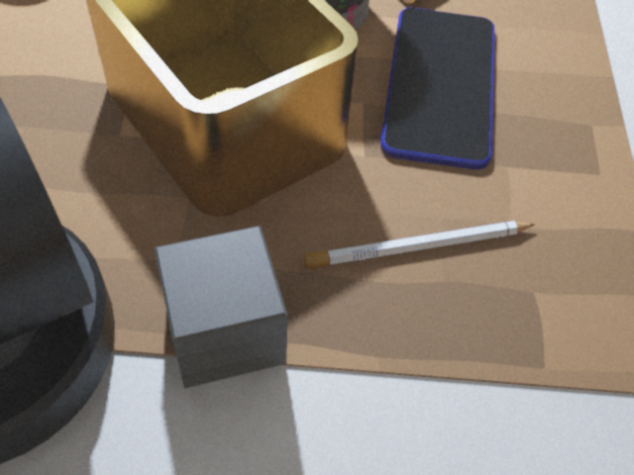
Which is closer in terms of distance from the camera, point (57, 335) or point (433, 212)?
point (57, 335)

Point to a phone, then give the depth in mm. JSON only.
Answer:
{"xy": [441, 90], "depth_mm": 516}

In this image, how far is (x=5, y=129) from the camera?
11.67 inches

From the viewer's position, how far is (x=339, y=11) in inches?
20.66

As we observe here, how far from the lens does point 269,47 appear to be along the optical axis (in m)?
0.512

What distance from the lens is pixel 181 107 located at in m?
0.387

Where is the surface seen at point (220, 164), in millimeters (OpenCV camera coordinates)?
(-54, -41, 416)

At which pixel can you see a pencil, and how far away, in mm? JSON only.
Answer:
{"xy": [412, 243], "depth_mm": 439}

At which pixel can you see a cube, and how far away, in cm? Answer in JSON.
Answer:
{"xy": [223, 306], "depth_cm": 35.6}

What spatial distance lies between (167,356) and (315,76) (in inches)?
6.78

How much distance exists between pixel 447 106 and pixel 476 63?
0.167ft

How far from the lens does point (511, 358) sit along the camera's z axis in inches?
16.05

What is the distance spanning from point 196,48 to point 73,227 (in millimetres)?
169

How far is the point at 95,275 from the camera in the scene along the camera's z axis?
387mm

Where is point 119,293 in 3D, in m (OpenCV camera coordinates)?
(-0.112, 0.032, 0.421)

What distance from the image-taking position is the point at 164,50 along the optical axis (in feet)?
1.724

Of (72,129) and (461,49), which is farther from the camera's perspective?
(461,49)

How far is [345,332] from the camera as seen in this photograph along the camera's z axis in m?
0.413

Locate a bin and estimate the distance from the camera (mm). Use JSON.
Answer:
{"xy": [220, 63], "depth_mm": 529}

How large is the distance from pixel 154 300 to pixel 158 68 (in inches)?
5.02

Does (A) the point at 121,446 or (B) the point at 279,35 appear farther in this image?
(B) the point at 279,35
